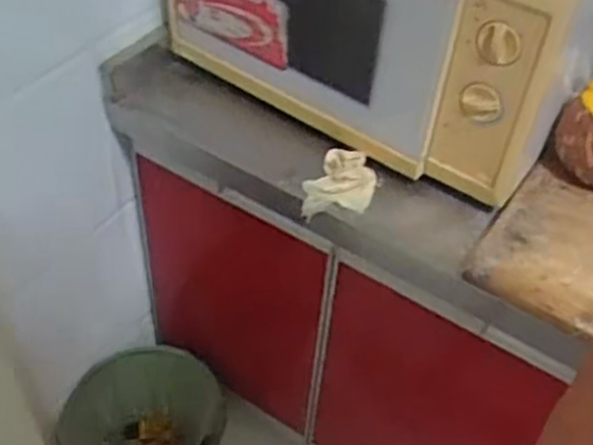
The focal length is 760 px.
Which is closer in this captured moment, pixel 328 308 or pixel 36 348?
pixel 328 308

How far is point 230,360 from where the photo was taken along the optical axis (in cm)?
137.2

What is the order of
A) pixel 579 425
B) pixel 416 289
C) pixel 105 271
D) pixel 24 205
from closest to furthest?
1. pixel 579 425
2. pixel 416 289
3. pixel 24 205
4. pixel 105 271

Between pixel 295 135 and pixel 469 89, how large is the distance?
26.5 centimetres

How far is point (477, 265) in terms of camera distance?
0.813 metres

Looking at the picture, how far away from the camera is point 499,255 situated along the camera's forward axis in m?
0.822

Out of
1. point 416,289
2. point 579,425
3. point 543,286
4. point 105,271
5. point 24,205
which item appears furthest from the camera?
point 105,271

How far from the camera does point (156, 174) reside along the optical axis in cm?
113.6

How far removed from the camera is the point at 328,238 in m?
0.911

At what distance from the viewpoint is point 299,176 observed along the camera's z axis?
0.930m

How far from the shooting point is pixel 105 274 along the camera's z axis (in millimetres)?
1259

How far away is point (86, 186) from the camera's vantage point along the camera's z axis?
3.644 feet

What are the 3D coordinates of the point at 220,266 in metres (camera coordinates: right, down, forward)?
(-0.129, 0.074, 1.277)

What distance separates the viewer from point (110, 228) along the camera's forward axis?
1.196 m

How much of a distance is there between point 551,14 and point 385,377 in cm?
58.2

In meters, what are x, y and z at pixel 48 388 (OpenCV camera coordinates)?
(-0.441, 0.295, 1.350)

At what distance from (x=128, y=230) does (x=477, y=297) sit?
596mm

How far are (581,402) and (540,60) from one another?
0.377 meters

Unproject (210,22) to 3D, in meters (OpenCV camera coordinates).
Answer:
(-0.111, -0.257, 0.969)

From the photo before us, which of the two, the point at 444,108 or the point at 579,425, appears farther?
the point at 444,108

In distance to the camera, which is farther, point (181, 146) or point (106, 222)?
point (106, 222)

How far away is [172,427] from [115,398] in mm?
121

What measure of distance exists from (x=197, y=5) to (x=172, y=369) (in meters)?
0.667
